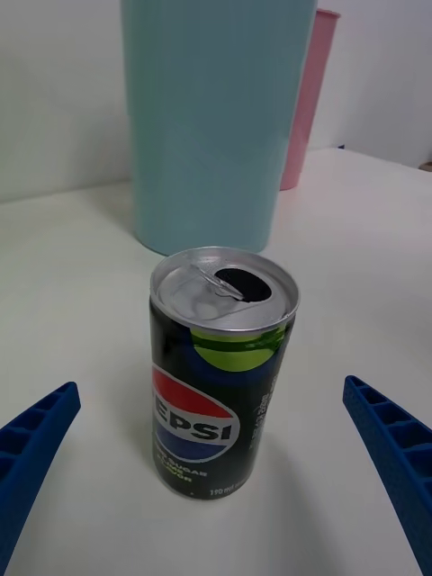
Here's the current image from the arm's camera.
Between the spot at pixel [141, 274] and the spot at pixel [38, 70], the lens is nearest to the spot at pixel [141, 274].
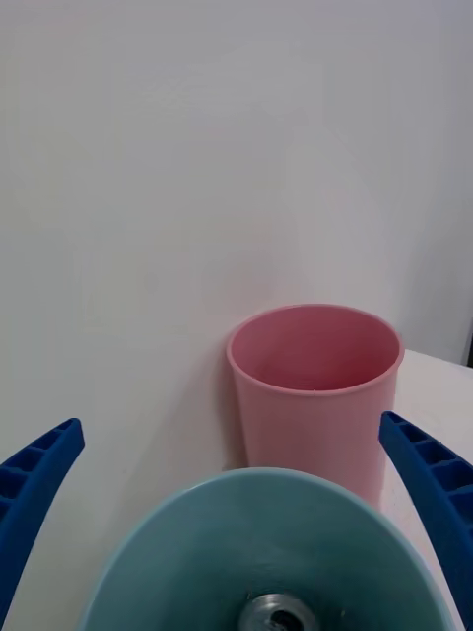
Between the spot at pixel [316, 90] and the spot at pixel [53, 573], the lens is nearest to the spot at pixel [53, 573].
